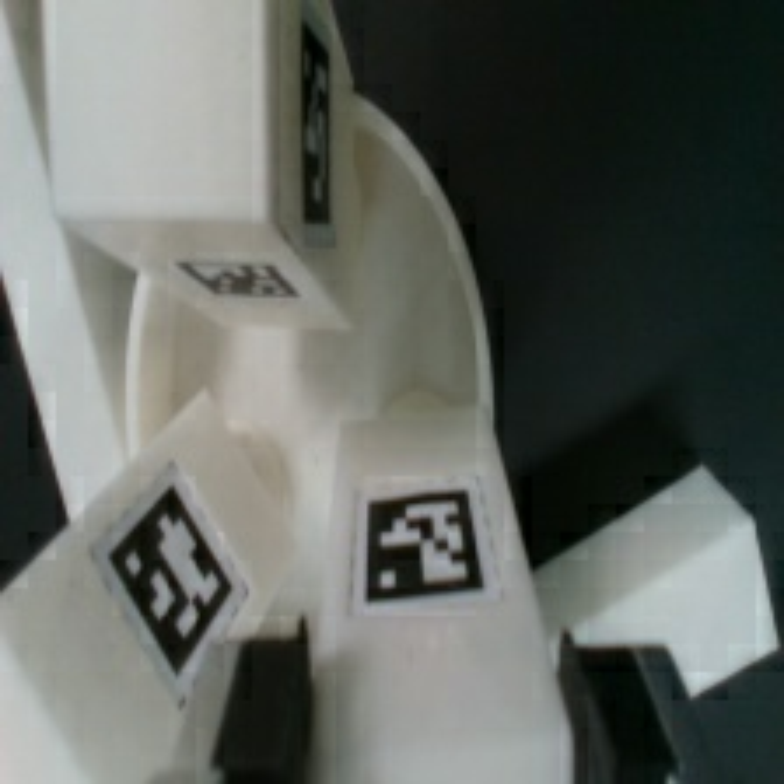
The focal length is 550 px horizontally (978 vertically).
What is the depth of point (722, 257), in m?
0.160
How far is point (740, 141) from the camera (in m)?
0.157
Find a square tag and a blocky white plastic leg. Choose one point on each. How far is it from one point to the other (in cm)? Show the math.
Square tag: pixel (176, 586), depth ≈ 12.2 cm
Blocky white plastic leg: pixel (684, 572), depth ≈ 13.8 cm
Gap in the image plane ≈ 12.0 cm
Depth gap = 13.8 - 12.2 = 1.6 cm
Distance = √(gap in the image plane² + depth gap²) = √(12.0² + 1.6²) = 12.1 cm
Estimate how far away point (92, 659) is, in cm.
10.4
